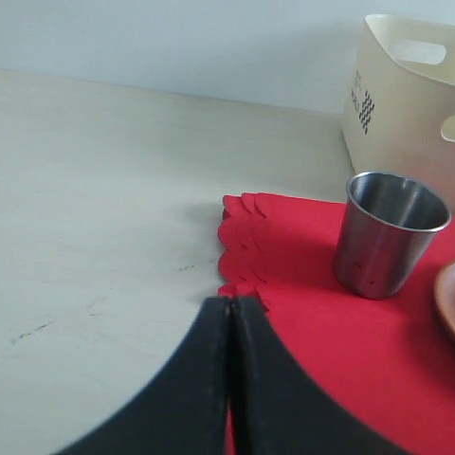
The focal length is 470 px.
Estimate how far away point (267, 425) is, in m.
0.065
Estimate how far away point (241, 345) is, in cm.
9.1
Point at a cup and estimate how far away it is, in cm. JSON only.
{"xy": [373, 229], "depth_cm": 31.5}
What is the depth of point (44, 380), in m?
0.276
